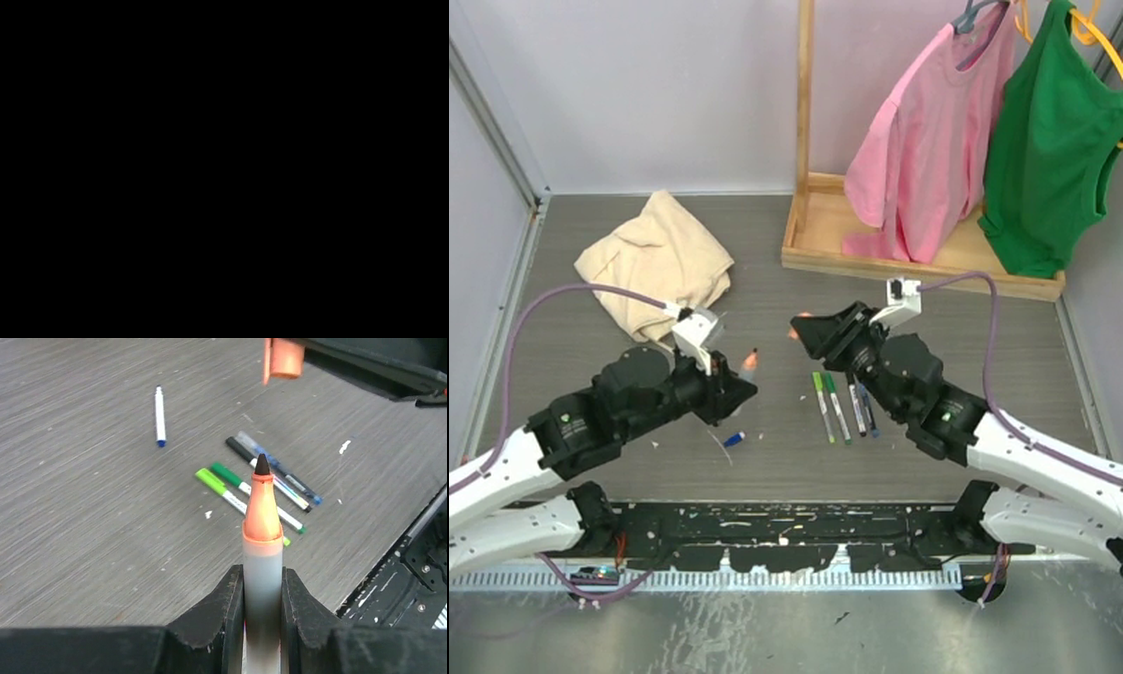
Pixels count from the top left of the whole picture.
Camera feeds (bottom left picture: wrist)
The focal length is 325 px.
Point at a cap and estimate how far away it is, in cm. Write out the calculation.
Location: (285, 357)
Edges: (262, 360), (303, 362)
Size in pixels = sqrt((303 - 262)**2 + (362 - 360)**2) = 41 px
Real size ~ 2.0 cm
Distance = focal length * real size / size in pixels = 325 * 2.0 / 41 = 15.9 cm
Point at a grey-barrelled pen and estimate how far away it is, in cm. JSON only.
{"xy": [262, 515], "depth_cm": 10.6}
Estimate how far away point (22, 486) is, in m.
0.330
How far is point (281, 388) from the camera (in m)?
0.477
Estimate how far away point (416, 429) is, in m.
0.546
